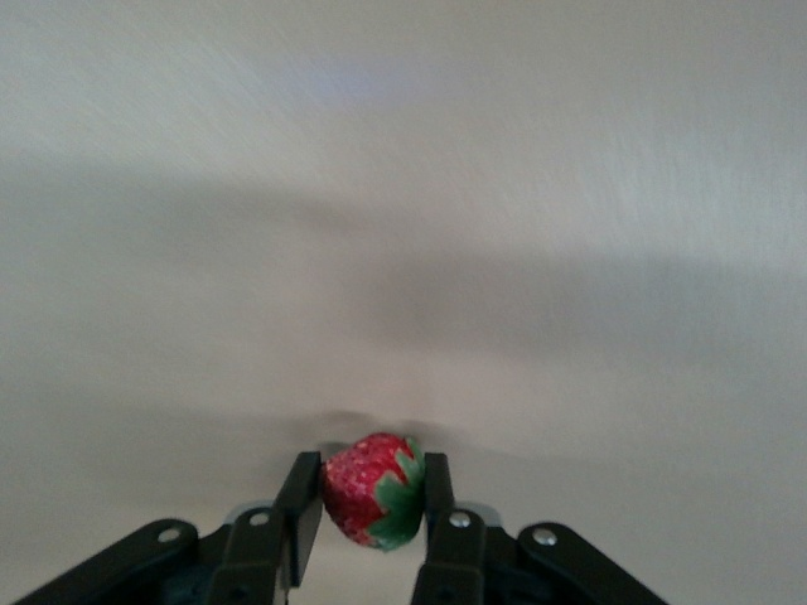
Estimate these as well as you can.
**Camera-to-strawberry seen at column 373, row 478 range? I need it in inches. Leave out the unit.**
5.3

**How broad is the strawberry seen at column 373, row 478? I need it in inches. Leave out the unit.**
1.1

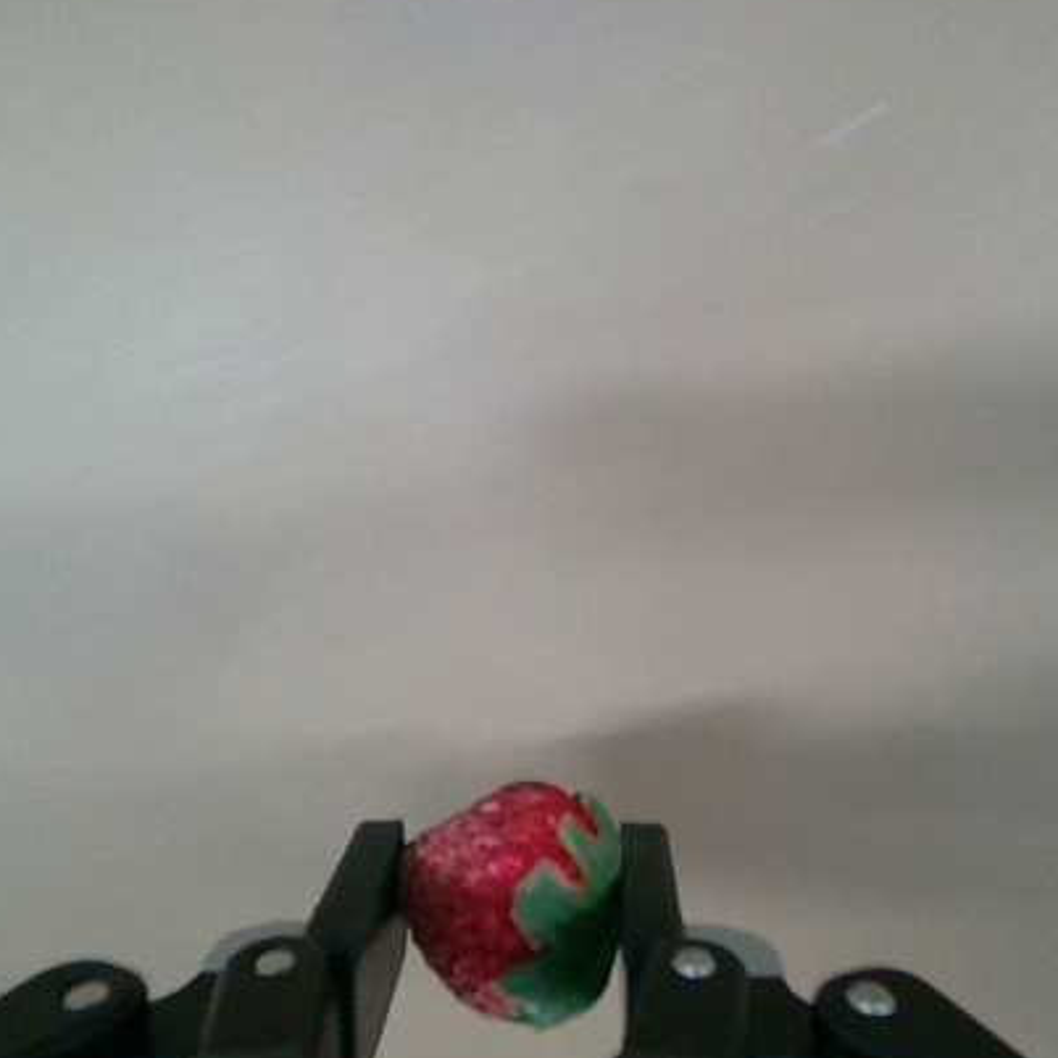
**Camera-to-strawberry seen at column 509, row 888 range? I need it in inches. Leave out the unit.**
5.2

